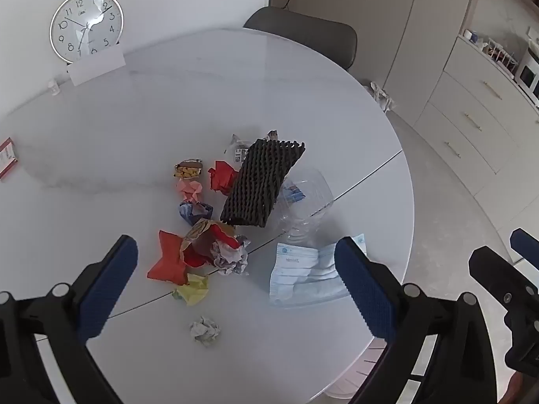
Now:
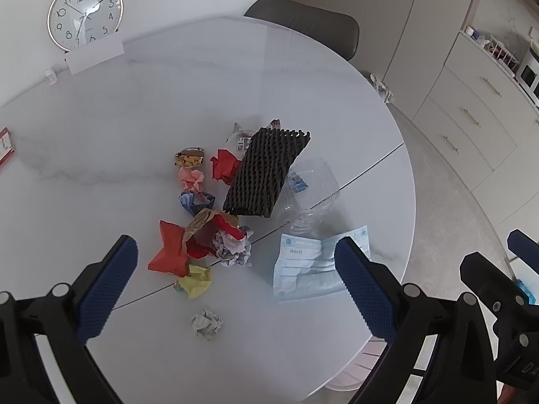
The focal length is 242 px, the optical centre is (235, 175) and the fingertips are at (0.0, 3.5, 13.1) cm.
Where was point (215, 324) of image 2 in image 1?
[213, 331]
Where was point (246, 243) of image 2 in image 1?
[243, 252]
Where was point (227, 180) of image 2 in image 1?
[225, 191]
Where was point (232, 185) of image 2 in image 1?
[229, 196]
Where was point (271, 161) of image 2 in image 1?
[267, 171]
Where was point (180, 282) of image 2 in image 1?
[178, 291]
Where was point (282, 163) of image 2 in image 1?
[277, 174]
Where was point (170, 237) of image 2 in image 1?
[169, 246]
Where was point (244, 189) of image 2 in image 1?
[241, 200]
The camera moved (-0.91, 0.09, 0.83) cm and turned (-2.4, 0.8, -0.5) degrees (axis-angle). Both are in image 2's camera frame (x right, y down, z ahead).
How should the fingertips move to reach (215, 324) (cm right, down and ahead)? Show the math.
In image 1: (213, 331)
Lens distortion: too large to triangulate
Estimated depth ≈ 27.5 cm
Right of the camera ≈ -2.5 cm
Down from the camera ≈ 19.7 cm
Offset = (right, down, depth) − fingertips = (-2.5, 19.7, 27.5) − (0.0, 3.5, 13.1) = (-2.5, 16.2, 14.4) cm
Between the fingers? no
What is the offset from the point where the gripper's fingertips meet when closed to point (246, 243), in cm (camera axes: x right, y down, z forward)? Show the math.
In image 1: (243, 252)
Lens distortion: small
Without the rotation = (243, 252) rotated by (2.4, -0.8, 0.5) degrees = (239, 241)
Shift in x = 239 − 246 = -7 px, too small to triangulate
Estimated depth ≈ 30.4 cm
Right of the camera ≈ 1.5 cm
Down from the camera ≈ 8.8 cm
Offset = (right, down, depth) − fingertips = (1.5, 8.8, 30.4) − (0.0, 3.5, 13.1) = (1.5, 5.3, 17.3) cm
Between the fingers? no
